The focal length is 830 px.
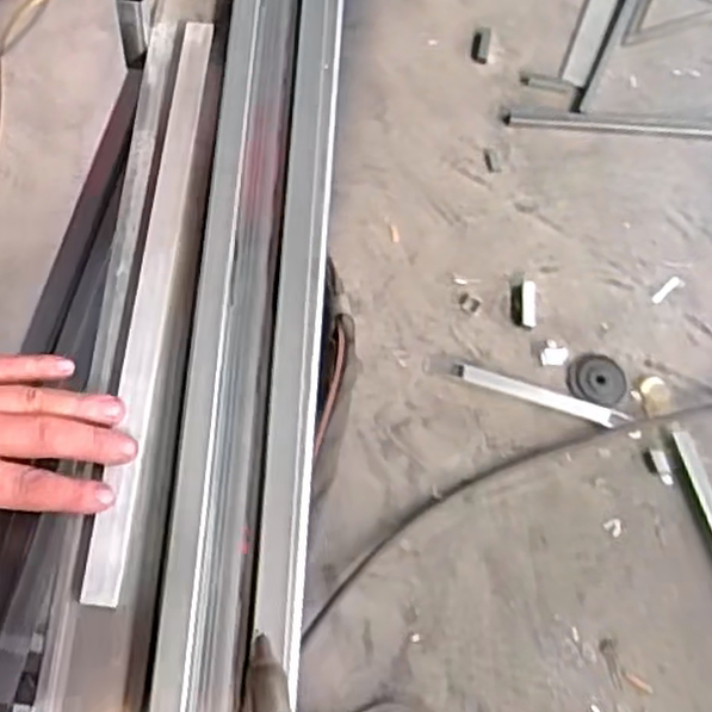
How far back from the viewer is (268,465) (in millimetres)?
508

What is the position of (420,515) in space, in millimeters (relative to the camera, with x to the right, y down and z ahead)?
(95, 245, 1375)

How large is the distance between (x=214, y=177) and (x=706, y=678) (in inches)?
46.04

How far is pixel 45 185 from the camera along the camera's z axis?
1.458 meters

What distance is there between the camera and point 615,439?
1.444 metres

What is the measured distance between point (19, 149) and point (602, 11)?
1.174 meters

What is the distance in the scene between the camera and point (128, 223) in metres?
0.553

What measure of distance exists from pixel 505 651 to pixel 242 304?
0.971 metres

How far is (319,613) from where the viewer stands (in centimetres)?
131.2

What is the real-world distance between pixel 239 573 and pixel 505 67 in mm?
1367

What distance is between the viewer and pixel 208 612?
480mm

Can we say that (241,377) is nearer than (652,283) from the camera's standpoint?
Yes

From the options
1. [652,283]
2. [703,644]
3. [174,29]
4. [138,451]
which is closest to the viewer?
[138,451]

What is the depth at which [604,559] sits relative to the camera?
4.577ft

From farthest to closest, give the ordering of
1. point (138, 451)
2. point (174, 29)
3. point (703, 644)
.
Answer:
point (703, 644) > point (174, 29) > point (138, 451)

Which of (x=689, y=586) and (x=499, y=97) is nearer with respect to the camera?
(x=689, y=586)

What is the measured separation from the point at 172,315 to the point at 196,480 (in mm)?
107

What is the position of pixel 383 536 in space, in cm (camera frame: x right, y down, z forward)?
(3.7, 27.5, 136.2)

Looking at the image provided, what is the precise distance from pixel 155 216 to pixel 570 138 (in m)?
1.204

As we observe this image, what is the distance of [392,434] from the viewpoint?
4.617 ft

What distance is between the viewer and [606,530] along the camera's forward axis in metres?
1.407

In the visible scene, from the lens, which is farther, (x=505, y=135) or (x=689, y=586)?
(x=505, y=135)

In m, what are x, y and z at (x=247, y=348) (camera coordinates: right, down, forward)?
(-0.070, -0.005, 0.528)
